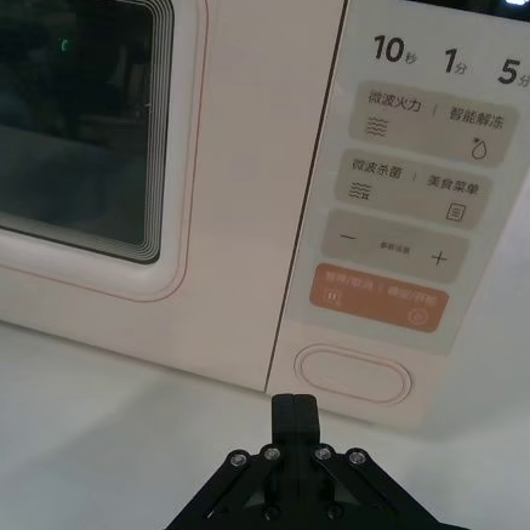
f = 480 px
[INFO] the orange key @ 380,297 camera distance: 21.1 centimetres
[INFO] the button @ 354,375 measured length: 5.6 centimetres
[INFO] the orange key @ 380,297 length estimate: 5.8 centimetres
